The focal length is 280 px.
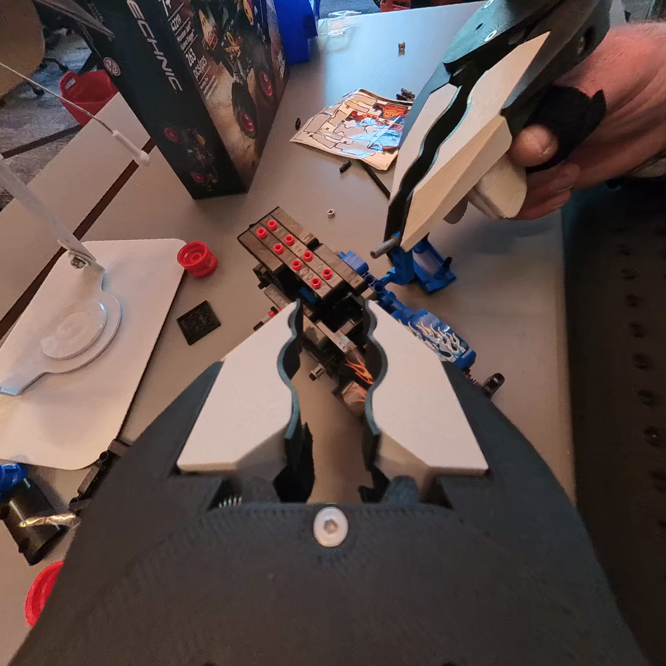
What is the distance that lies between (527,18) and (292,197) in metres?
0.225

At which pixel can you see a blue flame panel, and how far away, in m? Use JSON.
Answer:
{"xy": [436, 335], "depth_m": 0.156}

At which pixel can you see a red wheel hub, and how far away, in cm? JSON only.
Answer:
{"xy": [197, 259], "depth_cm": 27.0}

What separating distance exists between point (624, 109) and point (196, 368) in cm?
31.1

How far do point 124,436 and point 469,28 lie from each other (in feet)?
1.170

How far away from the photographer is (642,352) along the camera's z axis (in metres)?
0.167

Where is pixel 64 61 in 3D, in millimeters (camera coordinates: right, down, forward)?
(-2456, -2484, 2554)

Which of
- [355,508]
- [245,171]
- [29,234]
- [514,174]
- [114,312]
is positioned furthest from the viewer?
[29,234]

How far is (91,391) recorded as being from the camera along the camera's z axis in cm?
23.7

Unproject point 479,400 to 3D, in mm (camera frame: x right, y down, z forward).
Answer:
(41, 19, 79)

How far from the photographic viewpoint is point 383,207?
280mm

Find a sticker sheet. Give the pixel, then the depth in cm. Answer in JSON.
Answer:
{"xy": [357, 129], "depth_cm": 33.1}

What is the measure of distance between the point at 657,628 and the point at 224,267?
35.1cm

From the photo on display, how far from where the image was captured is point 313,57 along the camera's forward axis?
1.438ft

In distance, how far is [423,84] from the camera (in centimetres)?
35.9

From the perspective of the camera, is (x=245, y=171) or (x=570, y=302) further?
(x=245, y=171)

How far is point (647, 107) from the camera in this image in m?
0.139

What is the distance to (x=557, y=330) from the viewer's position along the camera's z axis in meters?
0.201

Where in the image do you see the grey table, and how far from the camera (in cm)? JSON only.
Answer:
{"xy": [504, 324], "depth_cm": 20.9}

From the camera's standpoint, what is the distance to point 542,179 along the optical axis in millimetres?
168

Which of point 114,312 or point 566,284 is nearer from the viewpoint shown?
point 566,284

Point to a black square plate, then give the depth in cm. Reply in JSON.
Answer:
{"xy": [198, 322], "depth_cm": 25.4}

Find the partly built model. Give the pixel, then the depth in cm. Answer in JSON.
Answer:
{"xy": [306, 266], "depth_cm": 15.2}
